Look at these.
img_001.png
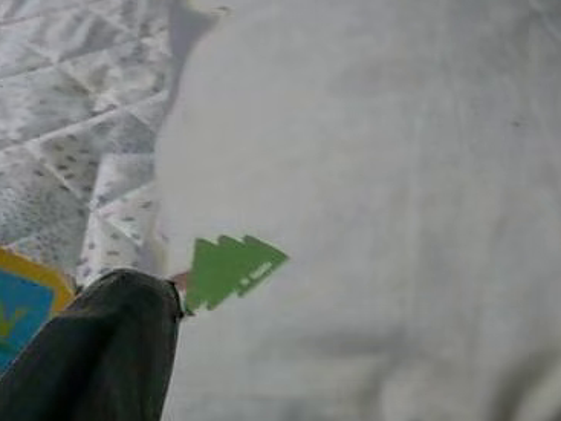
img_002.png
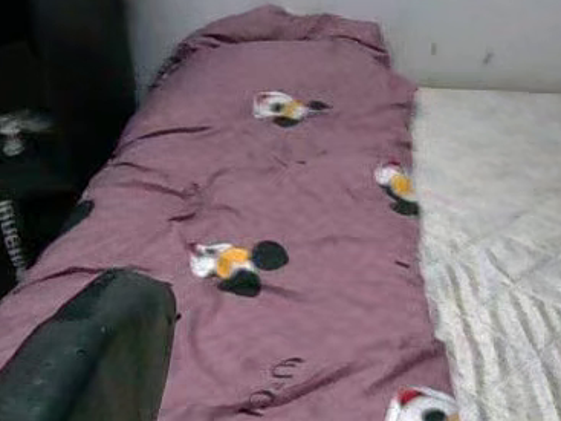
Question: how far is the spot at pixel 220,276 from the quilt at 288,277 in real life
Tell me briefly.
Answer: Estimated: 0.078 m.

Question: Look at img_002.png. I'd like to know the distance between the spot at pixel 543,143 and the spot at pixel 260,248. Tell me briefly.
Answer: 0.606 m

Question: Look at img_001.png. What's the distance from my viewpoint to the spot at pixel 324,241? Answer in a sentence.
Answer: I'd estimate 0.240 m.

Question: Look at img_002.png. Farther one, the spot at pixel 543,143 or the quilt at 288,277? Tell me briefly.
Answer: Probably the spot at pixel 543,143.

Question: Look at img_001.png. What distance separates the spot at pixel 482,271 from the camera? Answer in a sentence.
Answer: It's about 0.214 m away.

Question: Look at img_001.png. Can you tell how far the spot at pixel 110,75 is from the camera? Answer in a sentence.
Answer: The depth is 0.610 m.

